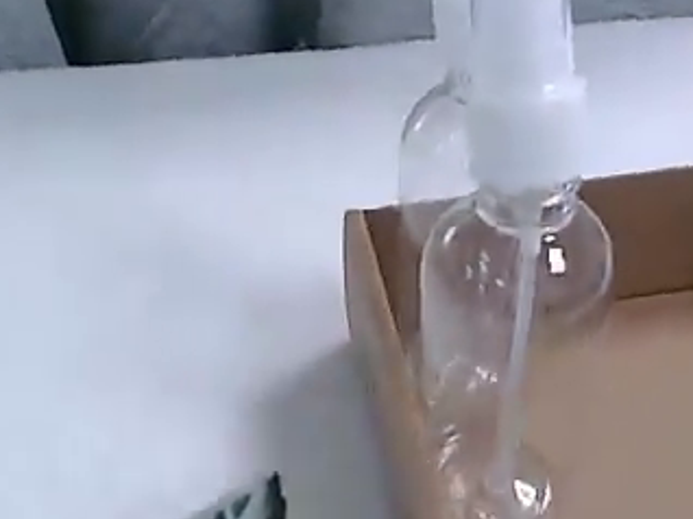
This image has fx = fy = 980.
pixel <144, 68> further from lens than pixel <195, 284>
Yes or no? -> yes
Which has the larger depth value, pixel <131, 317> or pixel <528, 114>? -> pixel <131, 317>
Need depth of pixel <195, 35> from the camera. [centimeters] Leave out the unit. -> 45.5
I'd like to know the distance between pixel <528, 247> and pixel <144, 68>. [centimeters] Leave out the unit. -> 27.1
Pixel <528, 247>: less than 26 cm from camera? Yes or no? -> yes
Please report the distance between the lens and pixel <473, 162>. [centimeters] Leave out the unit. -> 19.4
